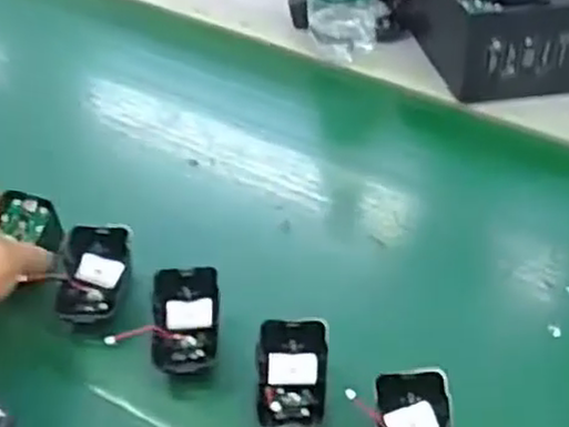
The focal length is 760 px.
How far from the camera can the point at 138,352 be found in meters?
0.52

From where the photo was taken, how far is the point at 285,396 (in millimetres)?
468

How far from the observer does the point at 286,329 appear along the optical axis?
475 millimetres

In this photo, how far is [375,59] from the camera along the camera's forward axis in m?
0.77

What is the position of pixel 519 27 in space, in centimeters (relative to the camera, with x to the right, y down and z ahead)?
(20.7, -16.4, 65.7)

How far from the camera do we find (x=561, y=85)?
696 millimetres

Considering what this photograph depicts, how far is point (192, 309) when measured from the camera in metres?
0.51

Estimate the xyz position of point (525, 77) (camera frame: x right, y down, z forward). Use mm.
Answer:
(222, -125, 684)

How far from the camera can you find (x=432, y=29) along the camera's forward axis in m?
0.74

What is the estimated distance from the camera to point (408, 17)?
77.8 centimetres

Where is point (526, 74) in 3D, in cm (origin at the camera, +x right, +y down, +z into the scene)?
(22.2, -12.7, 68.2)

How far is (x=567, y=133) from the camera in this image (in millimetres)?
683
